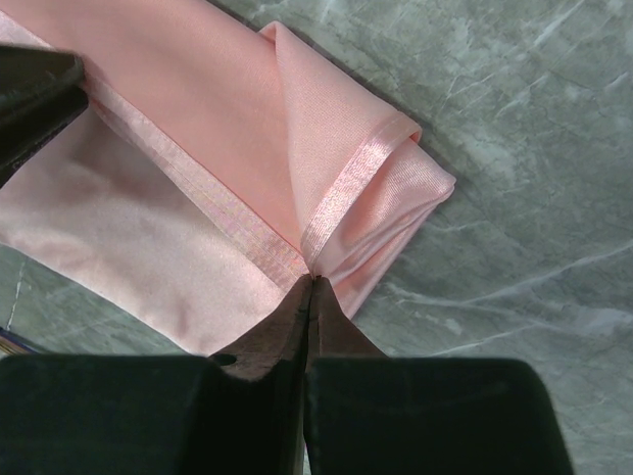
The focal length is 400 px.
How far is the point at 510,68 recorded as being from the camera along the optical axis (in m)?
0.121

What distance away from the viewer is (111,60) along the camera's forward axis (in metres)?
0.158

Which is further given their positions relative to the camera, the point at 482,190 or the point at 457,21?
the point at 482,190

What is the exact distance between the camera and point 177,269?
0.208 meters

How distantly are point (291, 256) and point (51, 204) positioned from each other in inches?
5.55

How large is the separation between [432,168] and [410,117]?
21 millimetres

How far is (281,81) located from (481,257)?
0.099 metres

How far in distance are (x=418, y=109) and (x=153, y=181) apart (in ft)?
0.401

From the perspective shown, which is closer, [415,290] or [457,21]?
[457,21]

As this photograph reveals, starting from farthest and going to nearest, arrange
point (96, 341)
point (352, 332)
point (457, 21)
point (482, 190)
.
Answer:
point (96, 341), point (482, 190), point (457, 21), point (352, 332)

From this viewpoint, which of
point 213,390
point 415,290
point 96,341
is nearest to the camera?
point 213,390

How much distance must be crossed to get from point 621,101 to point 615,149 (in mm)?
15

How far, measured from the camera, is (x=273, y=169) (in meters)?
0.159

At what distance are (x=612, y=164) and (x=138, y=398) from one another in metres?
0.146

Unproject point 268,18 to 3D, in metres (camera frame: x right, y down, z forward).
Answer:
(-0.017, -0.076, 0.139)

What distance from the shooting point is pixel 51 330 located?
0.953ft

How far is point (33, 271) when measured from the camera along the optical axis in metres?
0.262

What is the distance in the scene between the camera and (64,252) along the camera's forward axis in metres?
0.229

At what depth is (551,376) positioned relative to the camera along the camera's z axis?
6.59 inches

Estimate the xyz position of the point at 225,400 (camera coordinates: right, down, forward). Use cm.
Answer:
(-0.9, 1.7, 4.1)

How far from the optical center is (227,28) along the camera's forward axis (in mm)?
140

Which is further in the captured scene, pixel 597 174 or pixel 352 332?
pixel 597 174

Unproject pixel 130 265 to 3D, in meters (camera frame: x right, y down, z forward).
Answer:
(-0.100, 0.015, 0.217)
